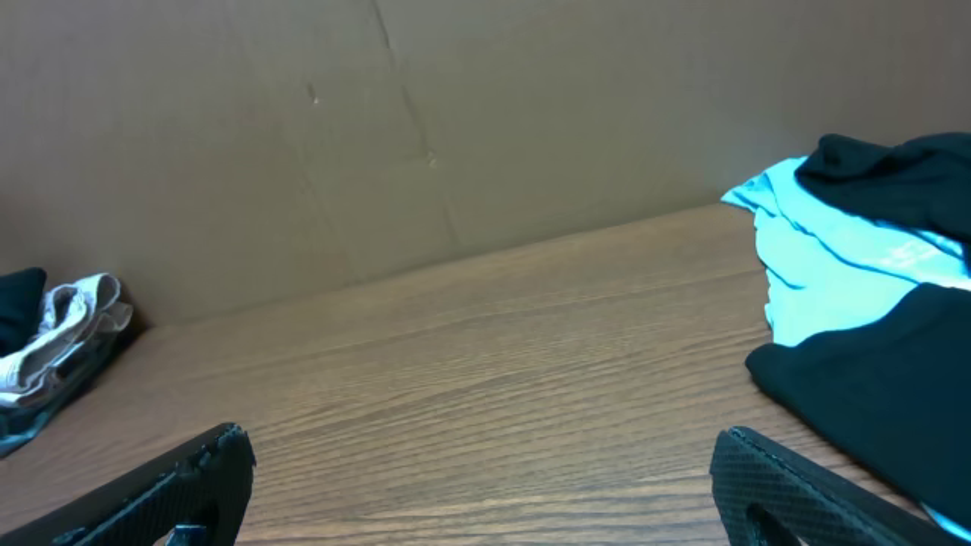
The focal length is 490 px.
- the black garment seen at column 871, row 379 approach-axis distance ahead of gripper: 16.8 centimetres
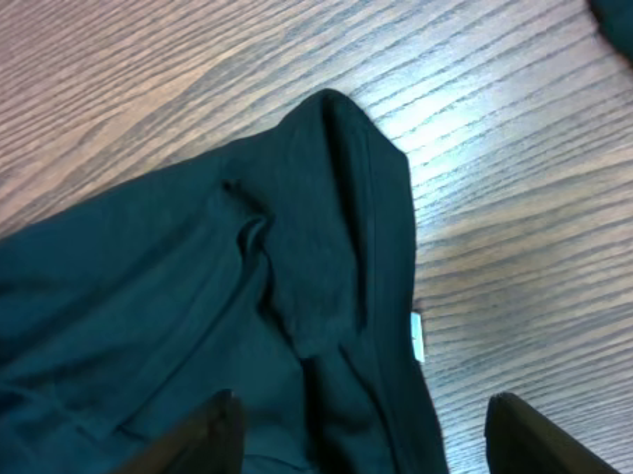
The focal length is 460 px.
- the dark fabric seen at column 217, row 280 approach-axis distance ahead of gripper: 14.0 centimetres
